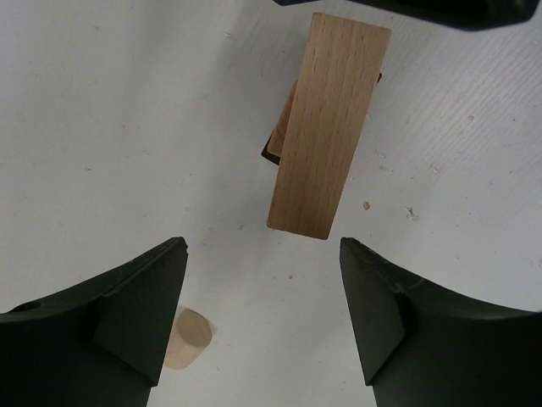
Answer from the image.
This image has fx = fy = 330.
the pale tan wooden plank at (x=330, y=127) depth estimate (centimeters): 11.0
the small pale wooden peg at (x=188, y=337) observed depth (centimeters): 22.5
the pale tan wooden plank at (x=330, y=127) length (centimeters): 7.4
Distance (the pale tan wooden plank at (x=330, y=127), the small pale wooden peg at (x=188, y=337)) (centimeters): 18.0
